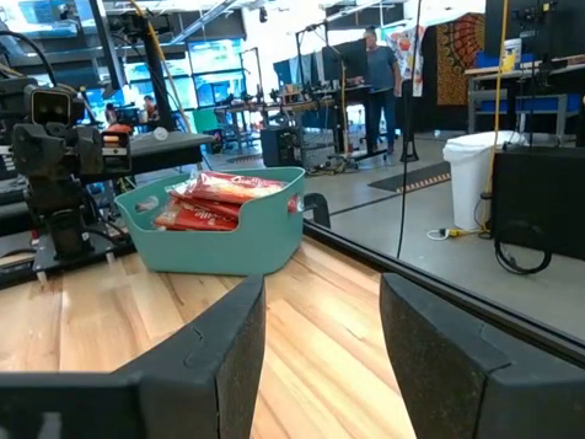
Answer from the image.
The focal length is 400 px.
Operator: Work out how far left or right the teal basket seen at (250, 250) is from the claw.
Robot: 2.5 in left
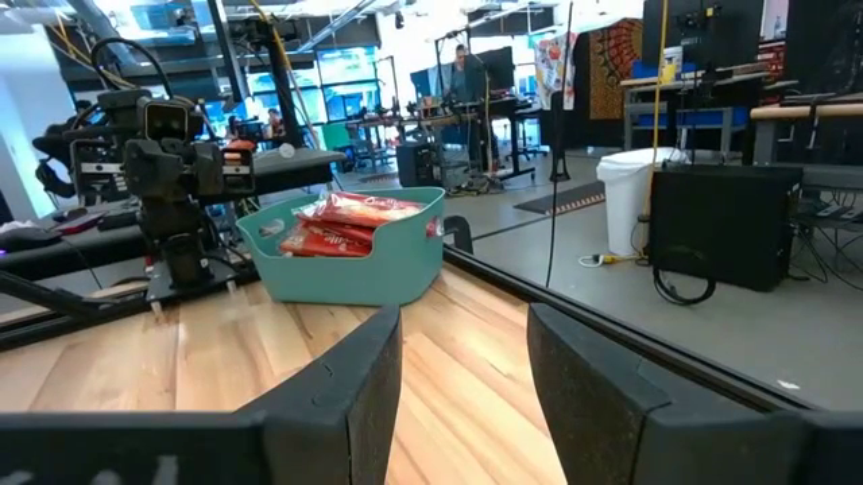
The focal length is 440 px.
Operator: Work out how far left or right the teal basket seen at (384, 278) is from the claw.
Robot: 2.5 in left
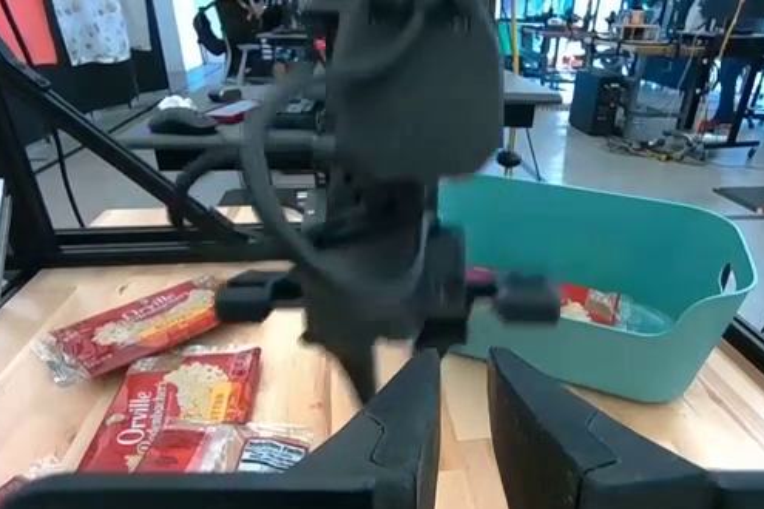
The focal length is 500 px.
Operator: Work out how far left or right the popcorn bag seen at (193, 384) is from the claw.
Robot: 7.4 in left
